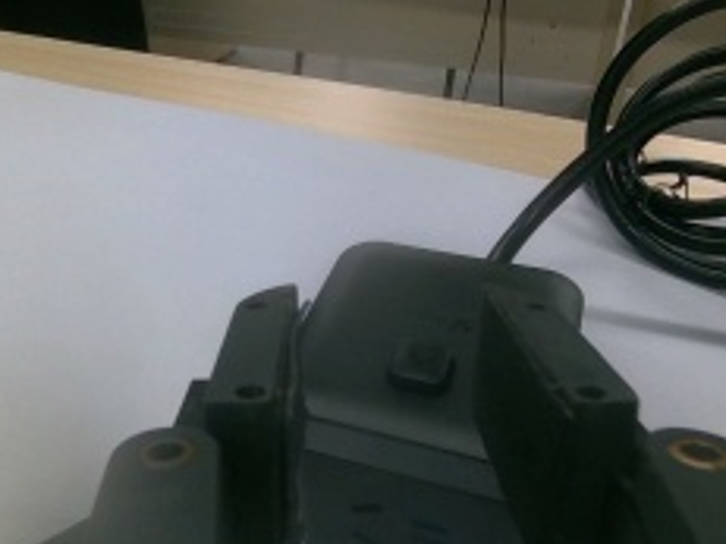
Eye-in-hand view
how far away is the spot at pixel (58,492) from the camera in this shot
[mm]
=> 184 mm
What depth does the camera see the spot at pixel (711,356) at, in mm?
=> 223 mm
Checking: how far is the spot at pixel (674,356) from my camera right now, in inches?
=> 8.8 in
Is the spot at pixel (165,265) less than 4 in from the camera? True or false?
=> false
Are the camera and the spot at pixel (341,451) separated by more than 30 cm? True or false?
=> false
